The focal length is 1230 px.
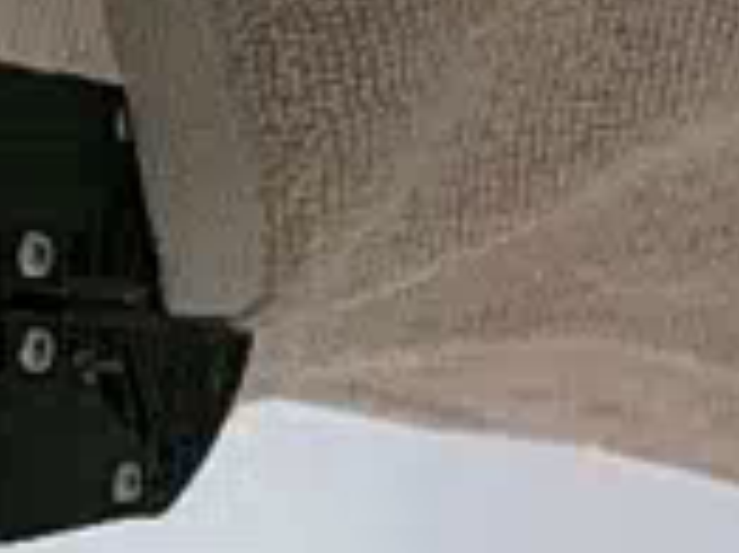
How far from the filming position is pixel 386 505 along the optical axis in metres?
0.386

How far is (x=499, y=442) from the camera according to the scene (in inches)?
13.88

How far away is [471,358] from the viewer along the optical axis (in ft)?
0.985

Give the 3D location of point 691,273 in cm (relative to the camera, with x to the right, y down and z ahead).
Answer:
(7.2, -0.1, 26.8)

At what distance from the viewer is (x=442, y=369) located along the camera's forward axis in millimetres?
308

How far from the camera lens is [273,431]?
37.7 cm

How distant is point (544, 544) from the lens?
1.239 feet

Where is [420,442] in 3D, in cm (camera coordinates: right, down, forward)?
(1.6, 4.9, 36.3)

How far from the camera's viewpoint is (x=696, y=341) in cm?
28.0

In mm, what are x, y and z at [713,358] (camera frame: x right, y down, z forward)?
(81, 20, 282)

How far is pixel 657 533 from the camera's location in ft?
1.177

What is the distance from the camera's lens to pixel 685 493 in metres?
0.343
